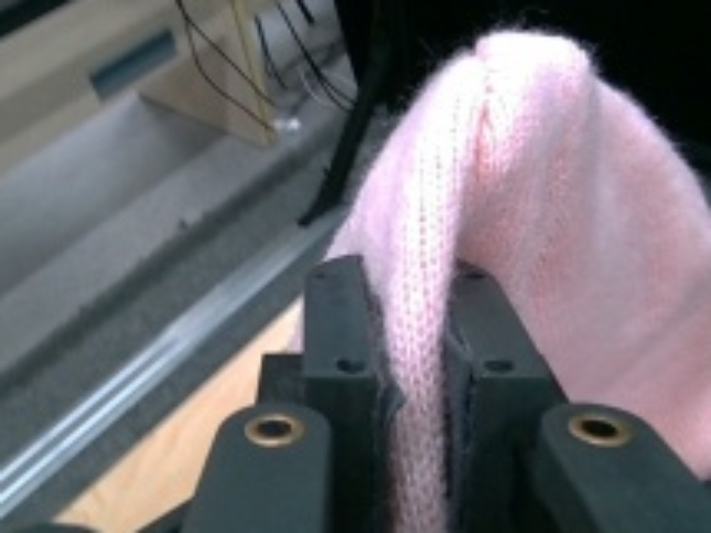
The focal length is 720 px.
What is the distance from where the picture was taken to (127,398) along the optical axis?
1307 millimetres

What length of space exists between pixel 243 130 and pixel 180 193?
9.46 inches

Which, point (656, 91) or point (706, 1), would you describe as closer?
point (706, 1)

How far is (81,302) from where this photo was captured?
4.928 feet

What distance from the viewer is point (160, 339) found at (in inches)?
55.11

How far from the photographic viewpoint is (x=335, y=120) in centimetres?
184.6

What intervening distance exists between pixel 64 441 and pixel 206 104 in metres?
0.957

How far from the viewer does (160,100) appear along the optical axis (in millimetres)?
2006

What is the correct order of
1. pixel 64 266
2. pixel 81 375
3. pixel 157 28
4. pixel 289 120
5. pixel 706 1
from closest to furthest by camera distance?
pixel 706 1 → pixel 81 375 → pixel 157 28 → pixel 64 266 → pixel 289 120

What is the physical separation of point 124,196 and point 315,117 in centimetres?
52.8

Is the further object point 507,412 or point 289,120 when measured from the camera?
point 289,120

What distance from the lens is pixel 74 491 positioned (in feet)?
3.897

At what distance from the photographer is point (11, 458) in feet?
4.097

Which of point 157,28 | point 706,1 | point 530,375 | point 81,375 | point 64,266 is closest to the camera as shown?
point 530,375

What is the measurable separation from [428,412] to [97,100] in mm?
1485

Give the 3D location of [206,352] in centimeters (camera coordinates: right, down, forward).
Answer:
(-28.6, 16.5, 136.3)

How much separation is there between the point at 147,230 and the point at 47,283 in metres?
0.248

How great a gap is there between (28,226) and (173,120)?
49.1cm

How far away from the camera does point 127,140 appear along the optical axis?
1.922 meters

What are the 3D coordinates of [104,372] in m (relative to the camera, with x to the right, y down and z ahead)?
(-0.486, 0.204, 1.361)

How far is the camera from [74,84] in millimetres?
1379

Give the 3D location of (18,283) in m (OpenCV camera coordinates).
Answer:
(-0.759, 0.037, 1.575)

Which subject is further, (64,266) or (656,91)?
(64,266)
